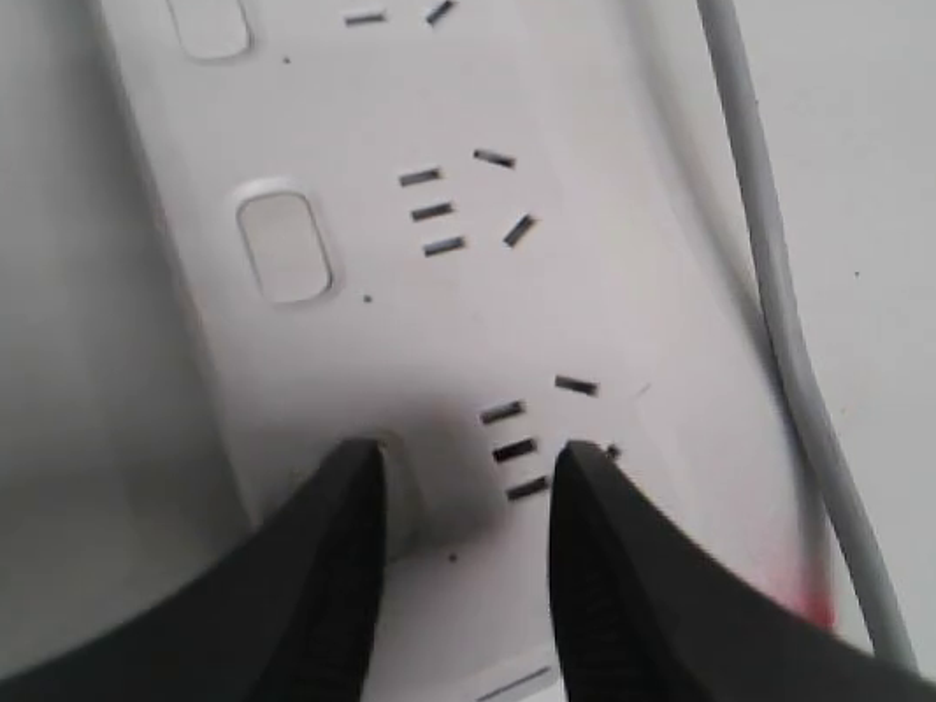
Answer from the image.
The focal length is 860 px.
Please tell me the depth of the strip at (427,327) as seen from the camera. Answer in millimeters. 142 mm
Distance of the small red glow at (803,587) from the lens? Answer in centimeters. 18.6 cm
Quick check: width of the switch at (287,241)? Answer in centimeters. 1.2 cm
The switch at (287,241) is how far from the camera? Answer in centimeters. 13.7 cm
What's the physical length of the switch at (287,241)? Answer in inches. 0.7 in
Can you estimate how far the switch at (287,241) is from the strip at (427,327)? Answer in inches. 1.0 in
